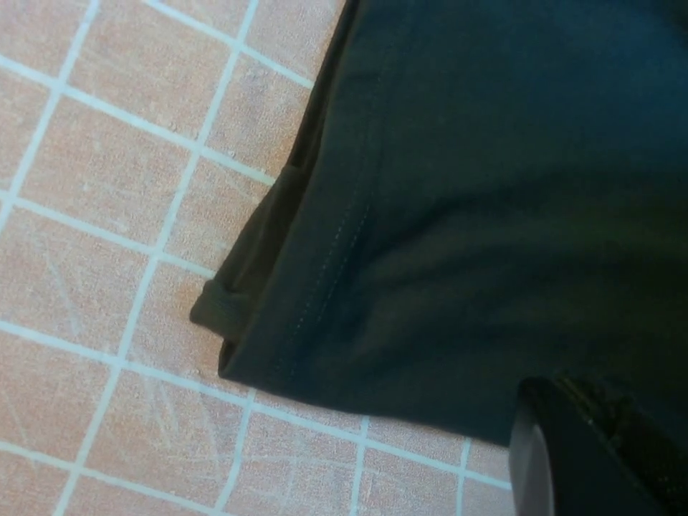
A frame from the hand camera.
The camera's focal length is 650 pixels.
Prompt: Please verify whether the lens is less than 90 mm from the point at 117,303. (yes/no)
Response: No.

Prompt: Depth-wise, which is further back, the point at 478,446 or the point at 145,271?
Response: The point at 478,446.

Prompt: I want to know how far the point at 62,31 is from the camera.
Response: 216 mm.

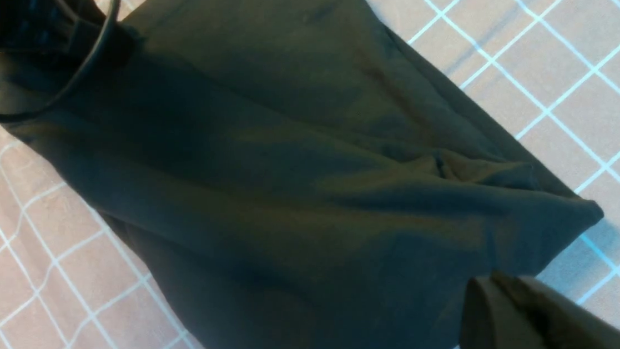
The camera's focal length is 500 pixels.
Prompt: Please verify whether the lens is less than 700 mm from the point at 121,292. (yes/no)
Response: Yes.

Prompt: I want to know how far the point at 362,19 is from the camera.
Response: 347 mm.

